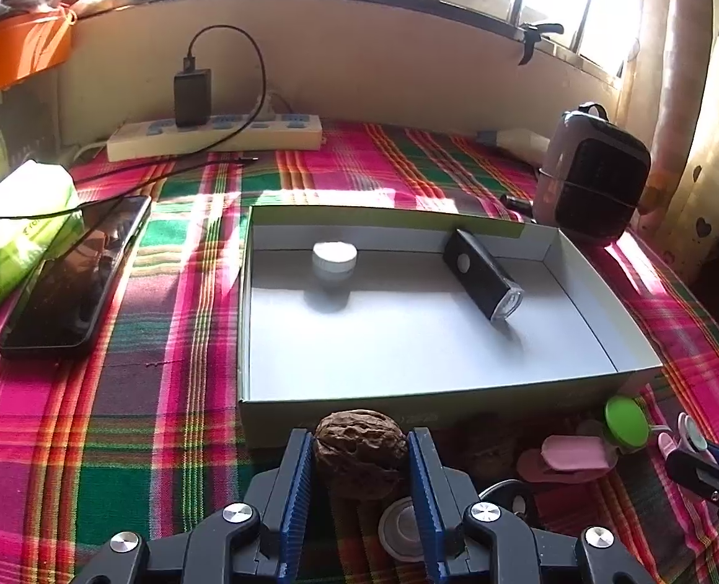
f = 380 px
Could you estimate how far the point at (x=113, y=449) is from the camera?
5.3 inches
Looking at this photo, what's the depth of the point at (x=91, y=471)?
4.9 inches
which is deeper the point at (x=178, y=337) or the point at (x=432, y=484)
The point at (x=178, y=337)
Could you estimate how far the point at (x=422, y=518) is from the camera?
3.2 inches
How much distance separates the camera from the point at (x=527, y=205)?
15.2 inches
From where this photo was taken, how far away is the point at (x=377, y=195)?
13.7 inches
